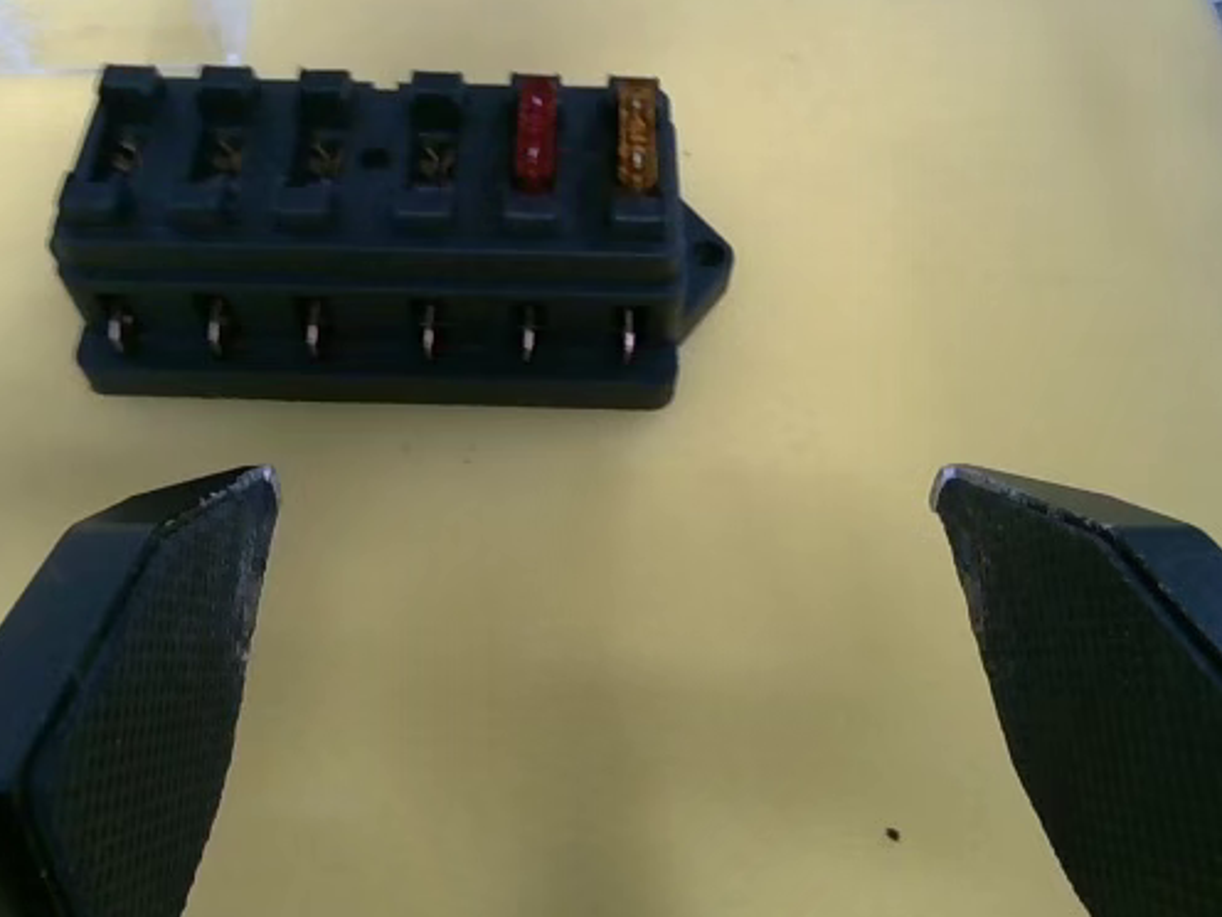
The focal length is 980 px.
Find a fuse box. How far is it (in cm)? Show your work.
Position in the image: (383, 240)
Edge pixels: (53, 228), (728, 246)
Apparent span = √((728 - 53)² + (246 - 228)²) = 675 px
Actual span ≈ 10.2 cm
Distance from the camera = focal length · actual span / apparent span = 980 · 10.2 / 675 = 14.8 cm
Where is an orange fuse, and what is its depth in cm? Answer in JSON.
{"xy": [634, 134], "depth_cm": 13.8}
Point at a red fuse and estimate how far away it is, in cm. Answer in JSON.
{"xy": [535, 134], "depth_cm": 13.9}
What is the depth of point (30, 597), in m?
0.068
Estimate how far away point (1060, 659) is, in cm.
7.8
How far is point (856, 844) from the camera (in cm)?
11.6
